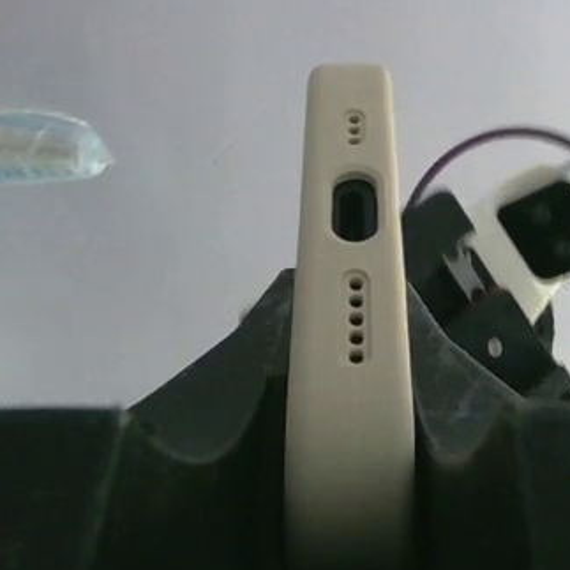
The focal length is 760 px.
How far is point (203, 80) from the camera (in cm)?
81.4
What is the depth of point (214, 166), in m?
0.85
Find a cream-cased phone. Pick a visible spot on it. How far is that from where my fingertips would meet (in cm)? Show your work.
Where the fingertips would meet: at (334, 279), depth ≈ 14.9 cm
Cream-cased phone: at (348, 431), depth ≈ 7.9 cm
Forward = object depth - fingertip depth = 7.9 - 14.9 = -7.0 cm
Right of the fingertips ≈ 0.3 cm
Down from the fingertips ≈ 0.7 cm
Total distance = √(forward² + right² + down²) = √((-7.0)² + 0.3² + 0.7²) = 7.0 cm
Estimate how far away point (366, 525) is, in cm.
7.4
